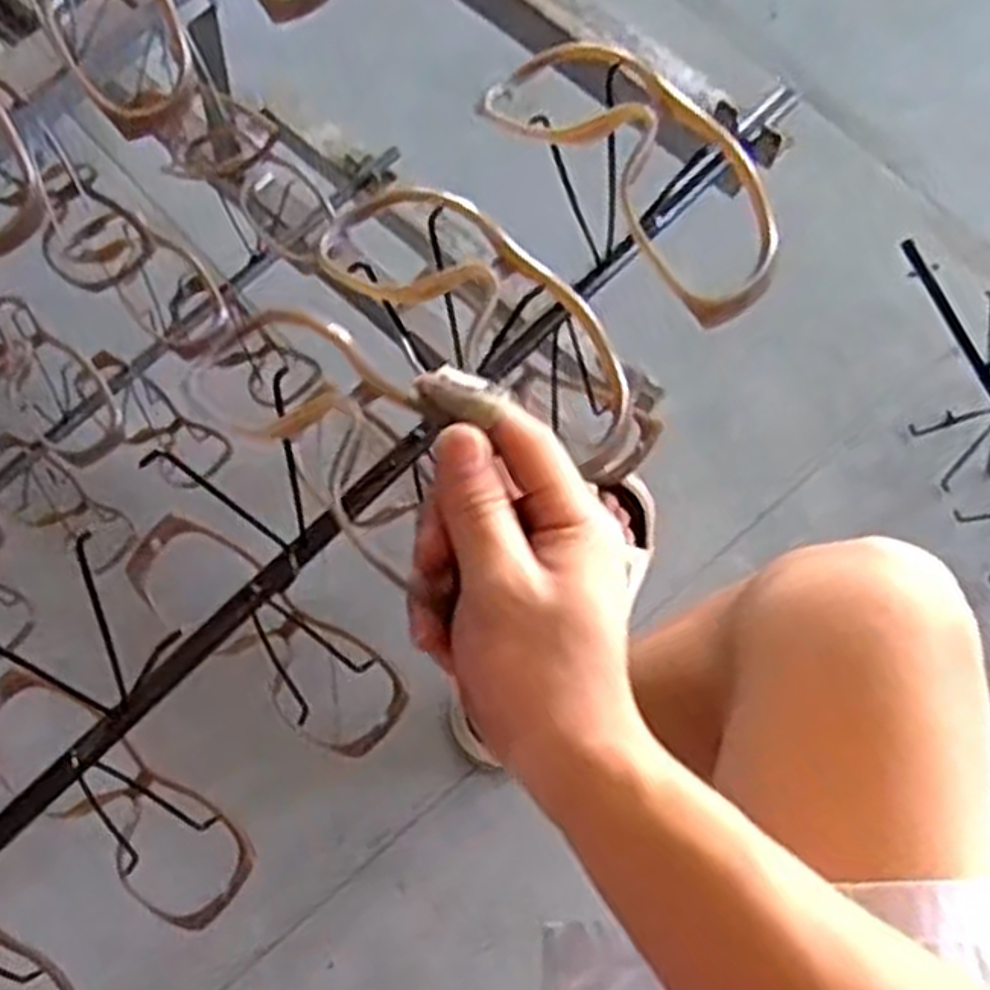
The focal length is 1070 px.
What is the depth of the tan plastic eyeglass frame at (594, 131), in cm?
39.7
